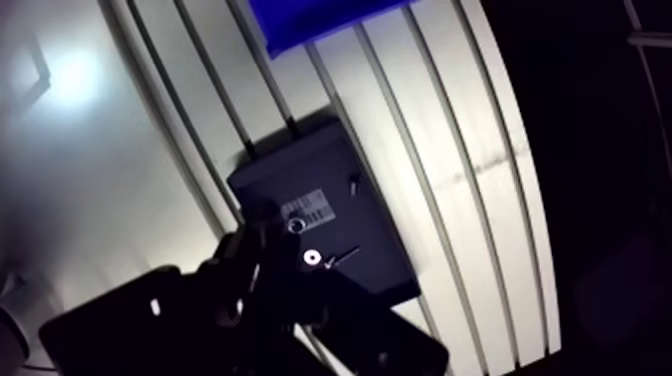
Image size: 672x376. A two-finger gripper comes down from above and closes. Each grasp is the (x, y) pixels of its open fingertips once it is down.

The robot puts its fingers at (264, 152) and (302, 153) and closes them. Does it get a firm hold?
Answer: No

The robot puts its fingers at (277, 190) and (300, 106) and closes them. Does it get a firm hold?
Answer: Yes

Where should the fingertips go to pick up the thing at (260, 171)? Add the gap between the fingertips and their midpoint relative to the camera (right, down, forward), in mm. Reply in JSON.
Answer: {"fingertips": [[274, 136], [291, 169]], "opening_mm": 38, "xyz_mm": [-48, -45, 375]}

